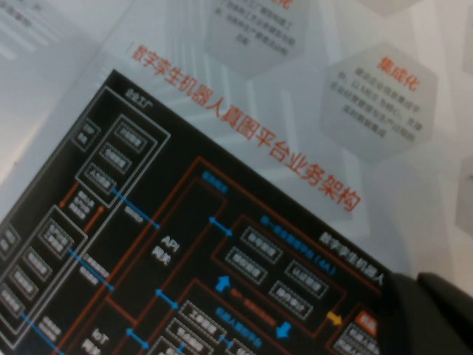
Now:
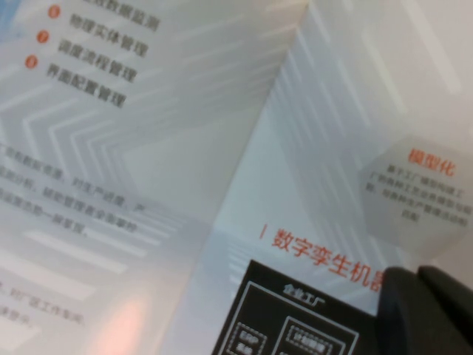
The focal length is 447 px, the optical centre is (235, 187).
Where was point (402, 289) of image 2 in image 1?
on the gripper
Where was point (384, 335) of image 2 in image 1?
on the gripper
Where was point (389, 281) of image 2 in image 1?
on the gripper
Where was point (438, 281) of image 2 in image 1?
on the gripper
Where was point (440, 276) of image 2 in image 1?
on the gripper
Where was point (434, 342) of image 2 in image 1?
on the gripper
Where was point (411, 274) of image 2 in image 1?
on the gripper
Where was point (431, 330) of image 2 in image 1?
on the gripper
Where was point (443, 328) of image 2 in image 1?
on the gripper
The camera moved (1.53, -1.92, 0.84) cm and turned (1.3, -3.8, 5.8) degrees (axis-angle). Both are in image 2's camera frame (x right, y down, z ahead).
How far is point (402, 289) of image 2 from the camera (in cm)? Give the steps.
In image 1: it moves with the camera, so can't triangulate
Estimated depth ≈ 10.4 cm
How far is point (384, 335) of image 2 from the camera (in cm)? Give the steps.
In image 1: it moves with the camera, so can't triangulate
Estimated depth ≈ 11.3 cm
